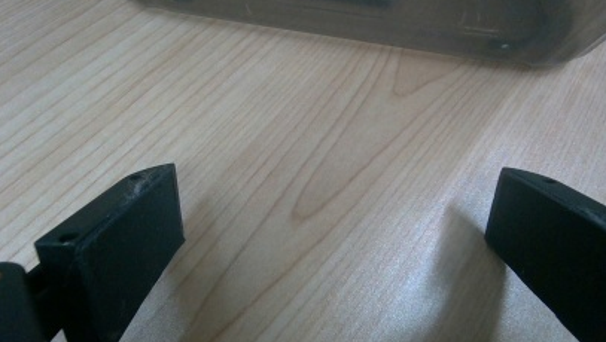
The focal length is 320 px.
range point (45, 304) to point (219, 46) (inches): 4
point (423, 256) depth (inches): 4
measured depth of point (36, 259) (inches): 4
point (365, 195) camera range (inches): 4
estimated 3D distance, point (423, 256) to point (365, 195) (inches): 1
